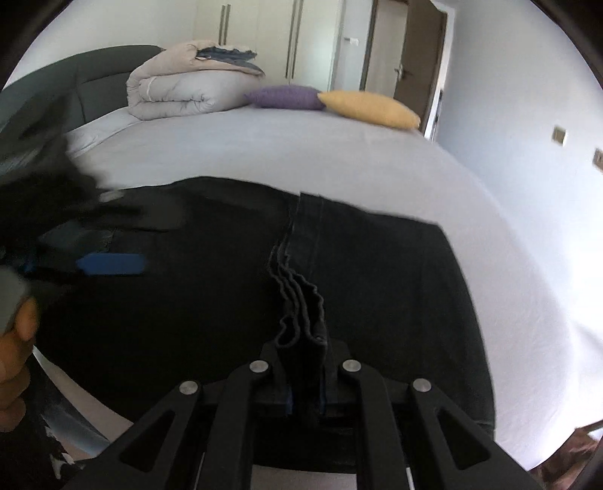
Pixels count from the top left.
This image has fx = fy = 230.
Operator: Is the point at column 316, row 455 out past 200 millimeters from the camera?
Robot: no
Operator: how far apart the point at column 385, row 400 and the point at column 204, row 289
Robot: 141 millimeters
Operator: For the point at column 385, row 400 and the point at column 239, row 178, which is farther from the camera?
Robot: the point at column 239, row 178
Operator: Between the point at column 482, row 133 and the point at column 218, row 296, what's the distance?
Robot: 2243 millimeters
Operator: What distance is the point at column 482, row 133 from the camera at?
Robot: 1293 millimeters
